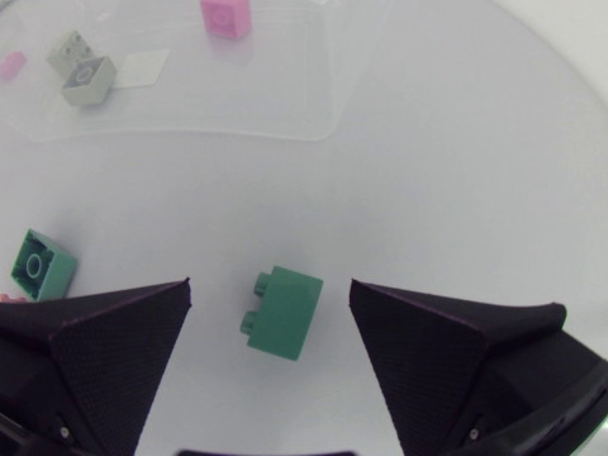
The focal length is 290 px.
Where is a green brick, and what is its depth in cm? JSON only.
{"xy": [283, 312], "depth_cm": 9.9}
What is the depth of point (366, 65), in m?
0.18
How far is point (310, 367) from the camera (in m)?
0.12
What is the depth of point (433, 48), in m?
0.19
